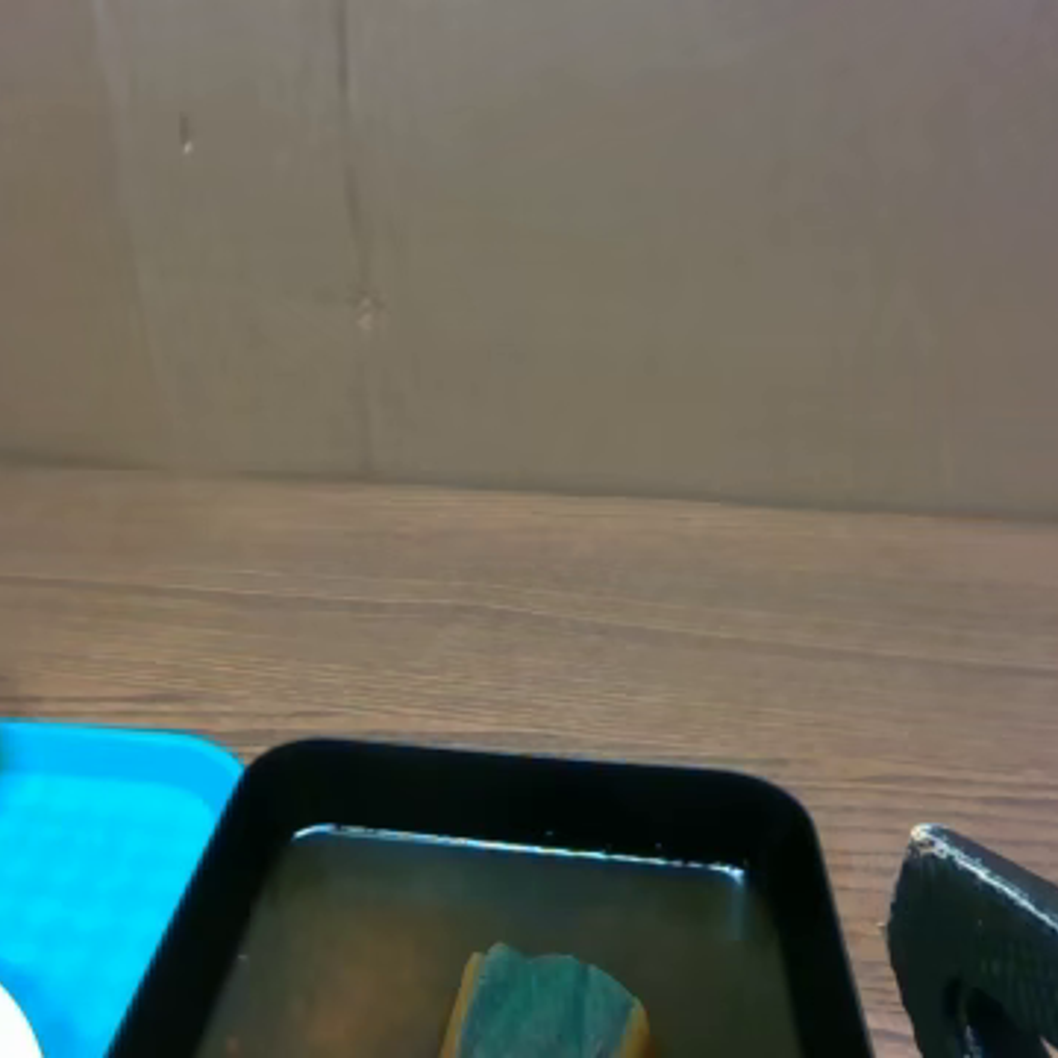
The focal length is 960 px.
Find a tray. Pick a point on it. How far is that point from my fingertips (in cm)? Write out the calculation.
Where the fingertips would meet: pixel (427, 875), depth ≈ 9.5 cm
Tray: pixel (401, 853), depth ≈ 33.7 cm
Forward = object depth - fingertip depth = 33.7 - 9.5 = 24.2 cm
Right of the fingertips ≈ -1.0 cm
Down from the fingertips ≈ 8.1 cm
Distance = √(forward² + right² + down²) = √(24.2² + (-1.0)² + 8.1²) = 25.5 cm
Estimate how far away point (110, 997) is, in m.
0.288
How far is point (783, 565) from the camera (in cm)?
53.7
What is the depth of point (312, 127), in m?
0.560
